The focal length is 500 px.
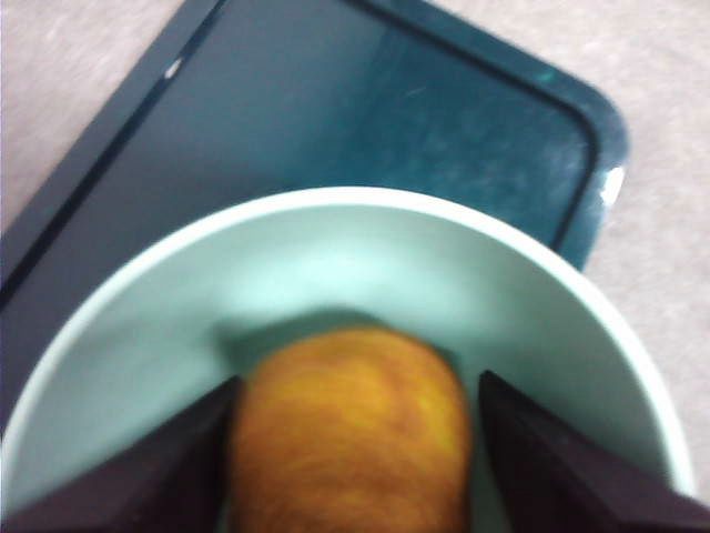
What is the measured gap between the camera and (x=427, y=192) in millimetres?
172

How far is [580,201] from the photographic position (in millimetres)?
172

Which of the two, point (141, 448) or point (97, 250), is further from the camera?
point (97, 250)

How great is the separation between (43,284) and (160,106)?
69 mm

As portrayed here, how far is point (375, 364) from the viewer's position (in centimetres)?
10.1

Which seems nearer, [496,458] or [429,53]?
[496,458]

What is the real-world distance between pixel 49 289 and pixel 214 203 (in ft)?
0.181

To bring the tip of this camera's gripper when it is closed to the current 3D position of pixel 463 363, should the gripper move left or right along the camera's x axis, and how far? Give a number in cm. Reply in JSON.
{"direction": "right", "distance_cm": 2.5}

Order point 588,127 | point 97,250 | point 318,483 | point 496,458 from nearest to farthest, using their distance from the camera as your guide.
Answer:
1. point 318,483
2. point 496,458
3. point 97,250
4. point 588,127

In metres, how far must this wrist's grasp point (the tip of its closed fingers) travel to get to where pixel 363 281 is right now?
0.029

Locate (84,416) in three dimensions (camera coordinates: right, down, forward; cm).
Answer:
(-5.5, 3.0, 10.0)

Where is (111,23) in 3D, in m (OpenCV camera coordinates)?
(-0.091, -0.088, 0.182)

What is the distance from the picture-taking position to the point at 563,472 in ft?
0.264

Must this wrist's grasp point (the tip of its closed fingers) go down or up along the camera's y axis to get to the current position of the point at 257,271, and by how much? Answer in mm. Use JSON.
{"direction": "up", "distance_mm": 29}

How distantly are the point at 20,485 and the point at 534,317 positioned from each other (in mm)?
103

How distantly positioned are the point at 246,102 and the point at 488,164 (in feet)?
0.285

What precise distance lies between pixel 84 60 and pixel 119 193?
55 mm

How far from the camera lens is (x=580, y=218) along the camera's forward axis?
0.171m

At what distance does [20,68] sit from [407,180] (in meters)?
0.140

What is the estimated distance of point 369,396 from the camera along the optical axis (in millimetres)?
95

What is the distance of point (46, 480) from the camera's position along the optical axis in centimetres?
9.2

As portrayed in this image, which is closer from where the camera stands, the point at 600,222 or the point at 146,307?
the point at 146,307

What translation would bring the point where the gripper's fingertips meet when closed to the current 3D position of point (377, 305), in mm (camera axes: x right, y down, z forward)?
(3, -19, 19)

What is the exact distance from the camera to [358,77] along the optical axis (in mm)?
182

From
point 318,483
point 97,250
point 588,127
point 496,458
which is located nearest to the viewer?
point 318,483

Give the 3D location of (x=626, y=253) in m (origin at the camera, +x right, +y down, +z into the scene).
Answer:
(0.091, -0.005, 0.175)

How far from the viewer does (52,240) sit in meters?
0.157
